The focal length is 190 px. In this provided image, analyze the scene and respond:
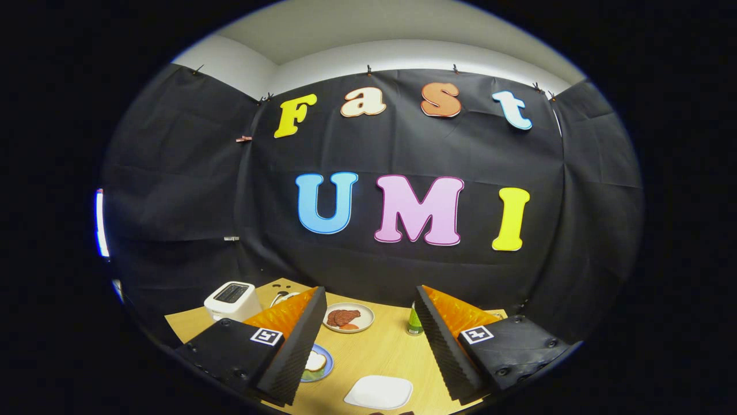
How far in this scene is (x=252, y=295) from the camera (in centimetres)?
48.6

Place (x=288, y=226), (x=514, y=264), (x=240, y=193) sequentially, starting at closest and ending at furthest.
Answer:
1. (x=514, y=264)
2. (x=288, y=226)
3. (x=240, y=193)

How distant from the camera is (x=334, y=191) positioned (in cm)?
86.8

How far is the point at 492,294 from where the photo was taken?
666 mm

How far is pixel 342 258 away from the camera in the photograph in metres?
0.863

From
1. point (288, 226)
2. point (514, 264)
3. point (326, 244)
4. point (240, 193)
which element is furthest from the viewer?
point (240, 193)

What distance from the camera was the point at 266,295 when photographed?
2.383 feet

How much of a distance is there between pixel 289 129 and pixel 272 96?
0.587 meters

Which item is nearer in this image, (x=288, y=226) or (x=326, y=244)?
(x=326, y=244)

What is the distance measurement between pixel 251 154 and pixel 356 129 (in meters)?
0.839

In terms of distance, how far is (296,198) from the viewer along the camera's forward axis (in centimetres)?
94.1

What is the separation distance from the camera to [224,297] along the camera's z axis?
0.401 meters

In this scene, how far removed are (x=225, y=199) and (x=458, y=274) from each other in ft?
4.702

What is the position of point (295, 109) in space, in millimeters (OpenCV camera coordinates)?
(-508, -786, 971)

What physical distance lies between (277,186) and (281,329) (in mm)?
1079

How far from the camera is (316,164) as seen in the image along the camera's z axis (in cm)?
90.3

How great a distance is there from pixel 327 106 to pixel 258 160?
0.610 metres

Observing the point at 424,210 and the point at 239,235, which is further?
the point at 239,235

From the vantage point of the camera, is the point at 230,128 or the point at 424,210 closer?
the point at 424,210

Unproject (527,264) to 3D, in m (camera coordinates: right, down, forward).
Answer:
(0.698, 0.256, 0.619)

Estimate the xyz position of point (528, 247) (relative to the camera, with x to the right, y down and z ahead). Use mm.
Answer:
(689, 165, 617)

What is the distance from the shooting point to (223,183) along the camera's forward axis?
96.2 cm

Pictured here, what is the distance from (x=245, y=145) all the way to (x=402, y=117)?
3.795 ft
